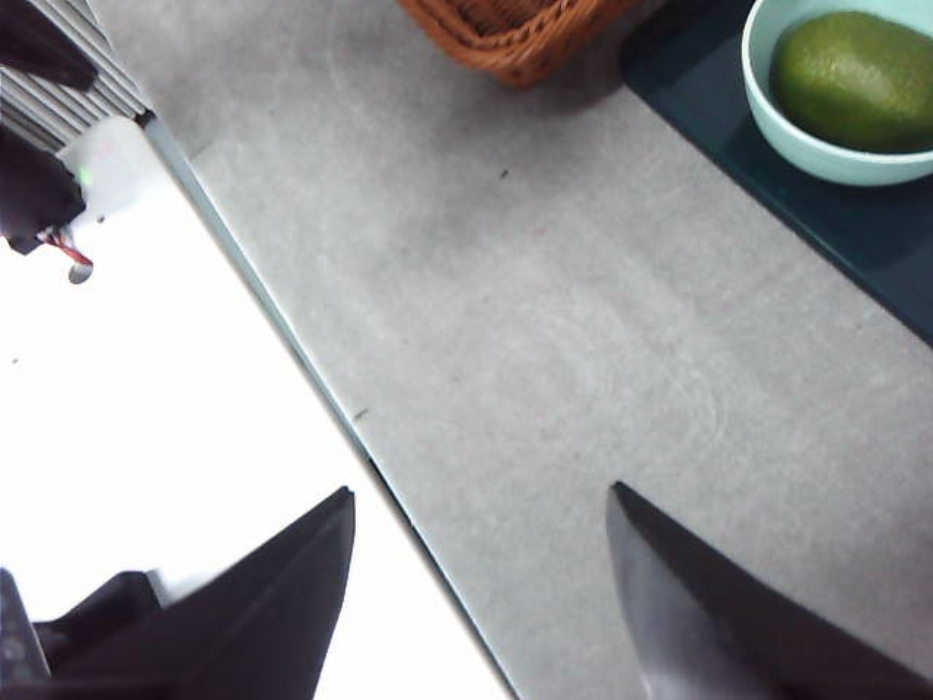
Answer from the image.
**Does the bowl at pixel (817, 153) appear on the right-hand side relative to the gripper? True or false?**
true

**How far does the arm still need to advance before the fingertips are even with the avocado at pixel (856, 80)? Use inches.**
8.2

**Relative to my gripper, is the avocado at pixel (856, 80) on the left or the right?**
right

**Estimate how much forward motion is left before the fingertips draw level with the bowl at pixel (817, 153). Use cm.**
19.6

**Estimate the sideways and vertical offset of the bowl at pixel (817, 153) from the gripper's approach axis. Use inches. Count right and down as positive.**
[5.8, -1.8]

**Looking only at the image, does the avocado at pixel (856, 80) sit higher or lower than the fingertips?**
higher

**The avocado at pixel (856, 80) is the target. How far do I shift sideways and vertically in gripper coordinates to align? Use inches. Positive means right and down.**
[6.5, -3.0]

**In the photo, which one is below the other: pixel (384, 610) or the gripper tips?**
pixel (384, 610)

